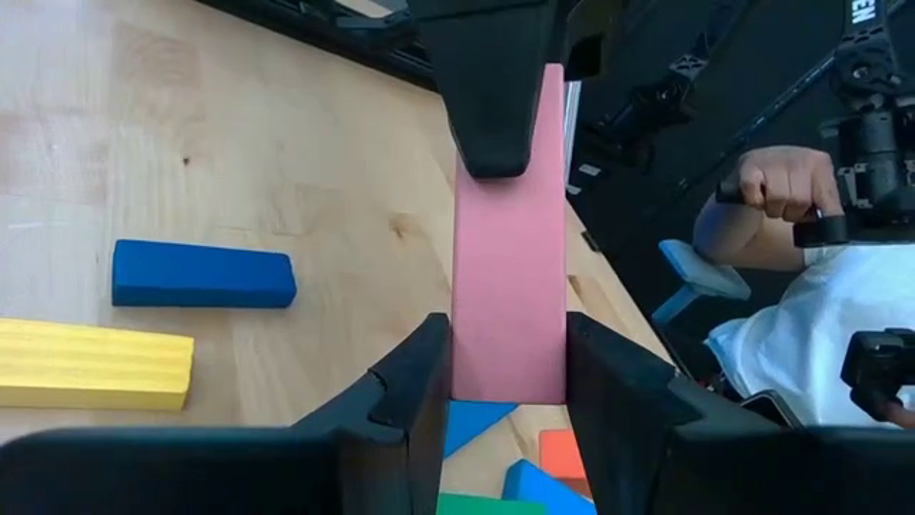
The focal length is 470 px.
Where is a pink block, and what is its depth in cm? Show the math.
Pixel: (509, 209)
Edge pixels: (455, 234), (564, 234)
Size in the image = 564 − 455 = 109 px
Actual size ≈ 2.3 cm
Distance = focal length × actual size / size in the image = 470 × 2.3 / 109 = 9.9 cm
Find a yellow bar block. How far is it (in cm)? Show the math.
Pixel: (72, 365)
Edge pixels: (94, 408), (96, 328)
Size in the image = √((96 − 94)² + (408 − 328)²) = 80 px
Actual size ≈ 2.7 cm
Distance = focal length × actual size / size in the image = 470 × 2.7 / 80 = 15.9 cm
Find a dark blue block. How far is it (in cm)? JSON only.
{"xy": [472, 415], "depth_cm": 23.3}
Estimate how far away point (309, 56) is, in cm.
40.3
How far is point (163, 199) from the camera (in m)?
0.227
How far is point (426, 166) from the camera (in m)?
0.396
